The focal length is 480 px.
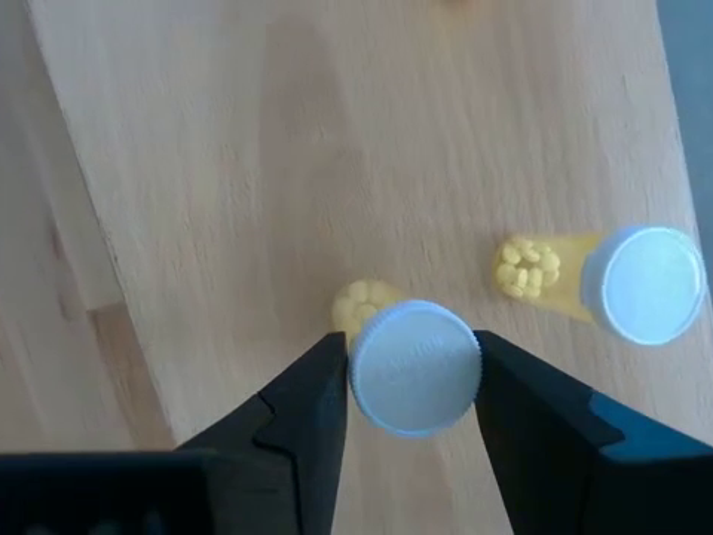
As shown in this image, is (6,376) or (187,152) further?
(6,376)

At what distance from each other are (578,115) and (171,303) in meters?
0.148

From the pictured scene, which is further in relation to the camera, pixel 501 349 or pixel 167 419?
pixel 167 419

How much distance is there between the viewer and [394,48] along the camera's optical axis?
0.493 feet

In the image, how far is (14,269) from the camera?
0.274 metres

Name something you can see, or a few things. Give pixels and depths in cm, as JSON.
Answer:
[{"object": "white-capped yellow bottle", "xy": [409, 366], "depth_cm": 9.5}, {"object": "shelf", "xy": [330, 164], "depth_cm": 15.1}]

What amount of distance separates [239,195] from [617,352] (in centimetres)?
14.4

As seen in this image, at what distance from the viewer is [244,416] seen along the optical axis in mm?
67

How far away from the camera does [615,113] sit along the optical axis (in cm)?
16.4

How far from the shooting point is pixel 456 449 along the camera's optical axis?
166 millimetres

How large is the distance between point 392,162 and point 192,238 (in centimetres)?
6.7

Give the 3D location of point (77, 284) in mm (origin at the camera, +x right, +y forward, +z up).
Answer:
(-161, 280, -10)

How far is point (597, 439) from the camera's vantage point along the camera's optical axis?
0.059 meters

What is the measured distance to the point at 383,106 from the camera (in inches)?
5.96

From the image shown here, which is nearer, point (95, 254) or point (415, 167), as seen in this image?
point (415, 167)

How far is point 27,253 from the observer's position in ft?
0.900

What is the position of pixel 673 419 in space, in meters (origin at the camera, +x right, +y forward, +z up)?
(0.122, 0.179, -0.058)

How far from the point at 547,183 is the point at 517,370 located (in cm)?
10.0
